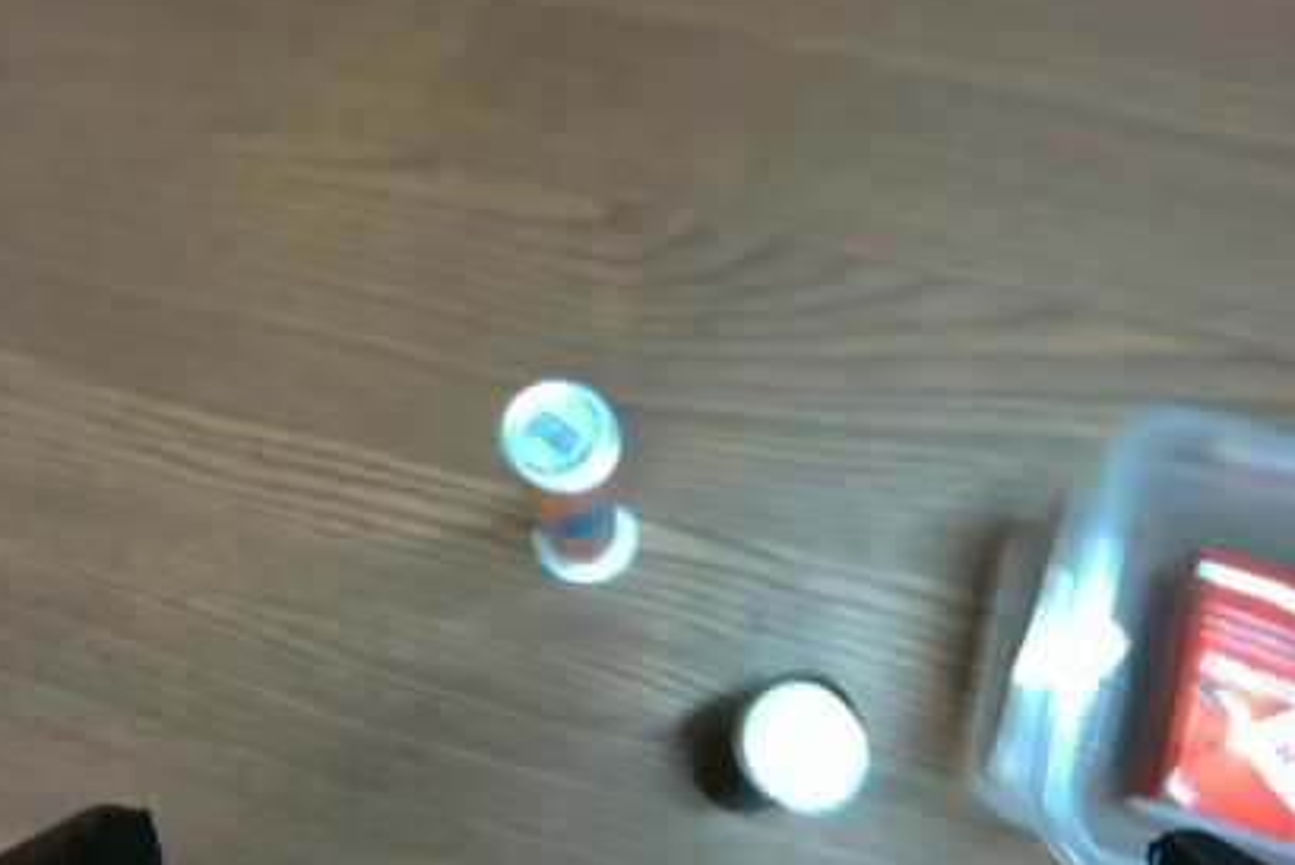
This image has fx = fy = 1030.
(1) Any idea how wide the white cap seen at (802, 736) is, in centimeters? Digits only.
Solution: 3.3
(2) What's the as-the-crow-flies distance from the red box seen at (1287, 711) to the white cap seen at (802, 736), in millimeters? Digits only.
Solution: 189
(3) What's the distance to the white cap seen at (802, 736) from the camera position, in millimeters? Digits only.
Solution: 258
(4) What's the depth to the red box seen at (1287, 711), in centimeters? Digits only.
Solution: 33.6
